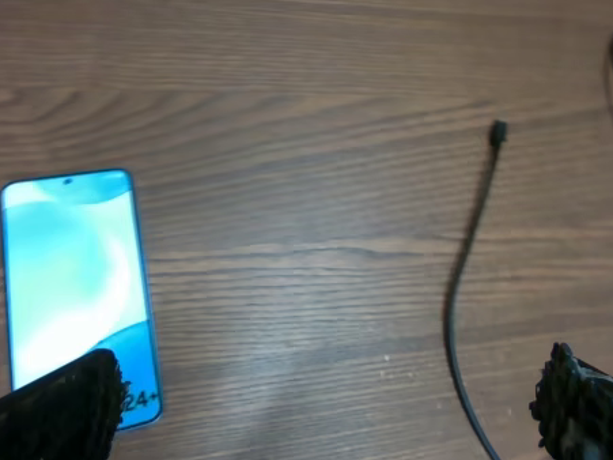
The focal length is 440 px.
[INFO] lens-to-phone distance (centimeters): 25.7
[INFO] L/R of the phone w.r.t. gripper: left
